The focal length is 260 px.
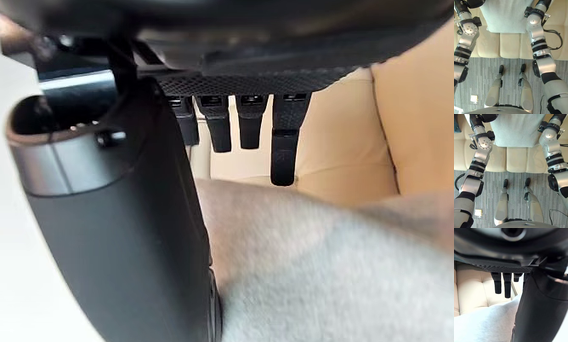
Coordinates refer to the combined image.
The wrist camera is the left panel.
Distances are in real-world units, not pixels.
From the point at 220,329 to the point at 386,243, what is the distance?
0.08m

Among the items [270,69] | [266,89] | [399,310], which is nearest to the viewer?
[270,69]

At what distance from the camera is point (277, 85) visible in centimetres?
8.3

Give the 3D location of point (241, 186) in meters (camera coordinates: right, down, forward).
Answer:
(0.009, 0.009, 0.146)

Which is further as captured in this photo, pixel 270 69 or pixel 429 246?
pixel 429 246

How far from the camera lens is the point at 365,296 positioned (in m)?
0.11

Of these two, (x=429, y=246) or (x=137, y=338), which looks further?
(x=429, y=246)

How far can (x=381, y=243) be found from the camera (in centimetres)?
11.5

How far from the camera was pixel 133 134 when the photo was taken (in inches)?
1.97

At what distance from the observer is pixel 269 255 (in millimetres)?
121

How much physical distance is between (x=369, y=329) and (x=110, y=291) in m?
0.10

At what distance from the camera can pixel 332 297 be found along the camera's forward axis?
0.376ft

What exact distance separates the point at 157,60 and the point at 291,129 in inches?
3.34

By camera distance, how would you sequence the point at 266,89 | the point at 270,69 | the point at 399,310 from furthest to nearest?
the point at 399,310
the point at 266,89
the point at 270,69

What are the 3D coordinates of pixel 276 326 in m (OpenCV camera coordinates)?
(0.021, 0.066, 0.111)

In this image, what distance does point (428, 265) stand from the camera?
11.5 centimetres

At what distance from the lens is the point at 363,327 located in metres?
0.11

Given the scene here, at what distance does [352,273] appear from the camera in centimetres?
11.4

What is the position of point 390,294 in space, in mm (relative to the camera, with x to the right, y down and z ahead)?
(69, 52, 112)

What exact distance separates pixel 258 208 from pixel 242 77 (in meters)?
0.07

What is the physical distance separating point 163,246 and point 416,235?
0.13 metres

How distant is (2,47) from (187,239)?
0.06m

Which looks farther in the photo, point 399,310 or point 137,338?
point 399,310
